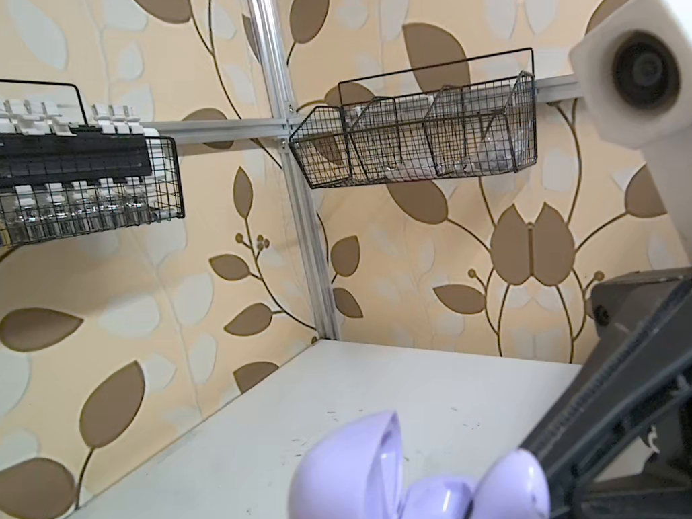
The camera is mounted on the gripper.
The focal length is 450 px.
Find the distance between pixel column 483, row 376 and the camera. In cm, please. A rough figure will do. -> about 70 cm
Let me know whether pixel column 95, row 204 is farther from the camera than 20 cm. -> yes
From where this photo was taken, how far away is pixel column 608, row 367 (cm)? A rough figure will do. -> about 10 cm
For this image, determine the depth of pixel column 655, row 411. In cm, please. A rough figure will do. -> about 9 cm
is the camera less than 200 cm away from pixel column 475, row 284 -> yes
